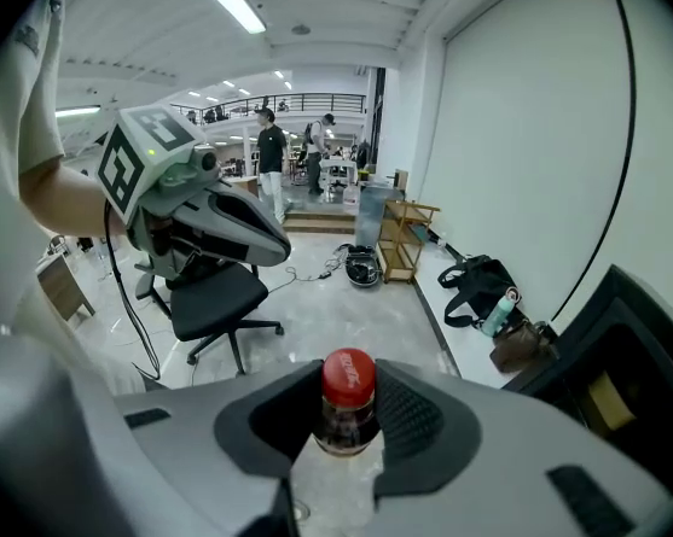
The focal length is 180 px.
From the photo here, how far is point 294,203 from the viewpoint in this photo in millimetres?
3618

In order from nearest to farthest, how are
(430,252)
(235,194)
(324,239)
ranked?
1. (235,194)
2. (430,252)
3. (324,239)

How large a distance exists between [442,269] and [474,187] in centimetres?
68.8

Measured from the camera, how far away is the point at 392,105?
2.523 m

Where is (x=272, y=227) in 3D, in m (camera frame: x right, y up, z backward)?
(-0.065, 0.042, -0.180)

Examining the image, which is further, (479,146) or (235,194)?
(479,146)

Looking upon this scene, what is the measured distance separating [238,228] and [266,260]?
39 millimetres

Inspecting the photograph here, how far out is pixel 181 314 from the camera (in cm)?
77.9

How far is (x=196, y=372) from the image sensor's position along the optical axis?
0.965 meters

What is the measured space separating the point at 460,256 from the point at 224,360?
77.15 inches

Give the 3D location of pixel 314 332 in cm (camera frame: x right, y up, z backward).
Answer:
(-16.5, -47.5, -131.2)

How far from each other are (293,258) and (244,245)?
2120 mm

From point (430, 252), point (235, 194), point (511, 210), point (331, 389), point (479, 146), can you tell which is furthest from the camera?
point (430, 252)

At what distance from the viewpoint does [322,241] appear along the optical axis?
2649 mm

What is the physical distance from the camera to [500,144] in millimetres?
774

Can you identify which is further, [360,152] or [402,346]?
[360,152]

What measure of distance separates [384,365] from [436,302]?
4.702ft

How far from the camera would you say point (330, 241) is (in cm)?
265.4

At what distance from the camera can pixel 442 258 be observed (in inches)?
58.29

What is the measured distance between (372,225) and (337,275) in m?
0.822

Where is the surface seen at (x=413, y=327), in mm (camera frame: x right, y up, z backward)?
(615, -474, -1343)

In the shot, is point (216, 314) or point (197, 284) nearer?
point (216, 314)

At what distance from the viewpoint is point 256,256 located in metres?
0.166
